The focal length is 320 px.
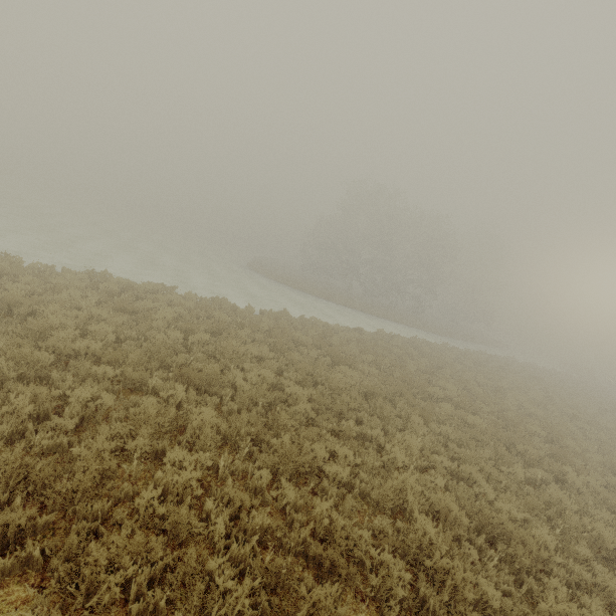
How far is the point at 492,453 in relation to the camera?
949 centimetres

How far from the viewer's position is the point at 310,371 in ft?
34.3

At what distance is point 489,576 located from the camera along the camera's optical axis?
5.19 meters

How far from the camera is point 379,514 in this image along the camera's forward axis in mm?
6000

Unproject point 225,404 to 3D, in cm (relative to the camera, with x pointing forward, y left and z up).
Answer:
(774, 198, -232)

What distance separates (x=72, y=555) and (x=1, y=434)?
239 cm

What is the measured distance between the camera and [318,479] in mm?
6322

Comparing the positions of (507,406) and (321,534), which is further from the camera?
(507,406)

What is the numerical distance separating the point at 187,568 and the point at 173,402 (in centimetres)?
327

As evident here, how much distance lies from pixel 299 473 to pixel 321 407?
2333mm

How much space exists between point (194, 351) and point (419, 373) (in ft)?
34.4

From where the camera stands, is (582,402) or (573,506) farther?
(582,402)

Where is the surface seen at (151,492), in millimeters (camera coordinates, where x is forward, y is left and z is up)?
(4448, 2167, -2553)

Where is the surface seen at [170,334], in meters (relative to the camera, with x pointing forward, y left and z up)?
(9.56, 4.12, -0.78)

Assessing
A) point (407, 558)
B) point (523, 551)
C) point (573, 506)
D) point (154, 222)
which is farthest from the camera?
point (154, 222)

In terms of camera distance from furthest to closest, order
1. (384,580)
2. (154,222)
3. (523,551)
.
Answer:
1. (154,222)
2. (523,551)
3. (384,580)

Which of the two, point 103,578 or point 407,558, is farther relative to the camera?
point 407,558

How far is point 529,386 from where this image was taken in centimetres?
2130

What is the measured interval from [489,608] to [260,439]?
4296mm
